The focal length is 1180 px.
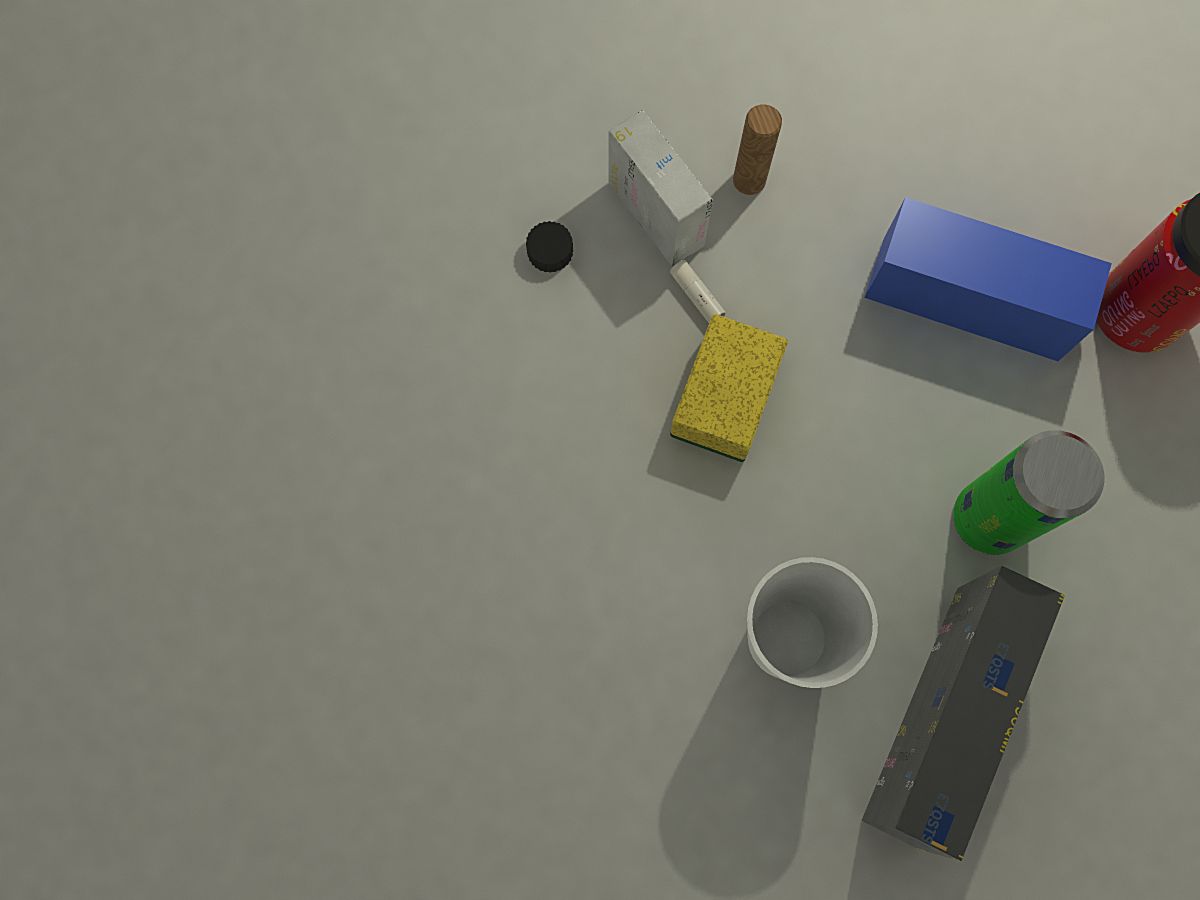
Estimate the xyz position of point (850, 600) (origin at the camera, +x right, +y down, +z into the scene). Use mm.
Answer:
(155, 93, 731)

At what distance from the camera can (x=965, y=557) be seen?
81.2cm

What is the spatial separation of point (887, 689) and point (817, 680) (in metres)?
0.100

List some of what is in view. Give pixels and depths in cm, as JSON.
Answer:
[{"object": "cup", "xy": [811, 623], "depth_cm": 79.7}, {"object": "can", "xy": [1029, 493], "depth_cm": 68.7}]

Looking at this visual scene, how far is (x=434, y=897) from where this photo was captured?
75.8 centimetres

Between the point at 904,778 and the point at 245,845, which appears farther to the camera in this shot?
the point at 245,845

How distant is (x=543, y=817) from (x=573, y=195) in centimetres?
44.5

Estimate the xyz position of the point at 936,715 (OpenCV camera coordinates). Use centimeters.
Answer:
(20.0, 15.8, 70.3)

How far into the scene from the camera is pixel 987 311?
2.672ft

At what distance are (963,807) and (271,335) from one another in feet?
1.840

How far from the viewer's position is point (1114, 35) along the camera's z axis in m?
0.916

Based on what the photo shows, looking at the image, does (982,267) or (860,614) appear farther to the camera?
(982,267)

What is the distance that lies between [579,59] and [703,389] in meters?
0.294

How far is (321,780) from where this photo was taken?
2.549ft

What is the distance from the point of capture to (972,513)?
77.4 centimetres

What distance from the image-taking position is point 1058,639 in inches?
31.39

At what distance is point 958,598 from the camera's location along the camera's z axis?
2.586 feet

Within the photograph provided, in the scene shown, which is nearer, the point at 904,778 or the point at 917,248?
the point at 904,778
